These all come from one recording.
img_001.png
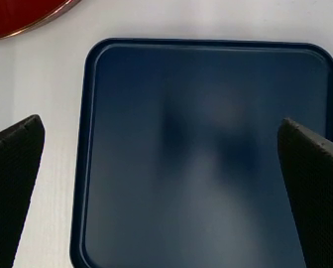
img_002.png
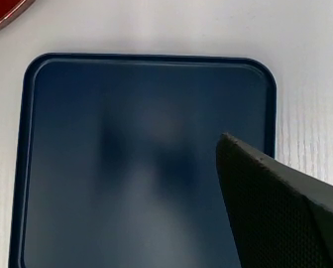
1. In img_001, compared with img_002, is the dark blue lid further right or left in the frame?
right
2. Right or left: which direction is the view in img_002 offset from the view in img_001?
right
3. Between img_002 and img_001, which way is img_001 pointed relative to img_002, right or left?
left
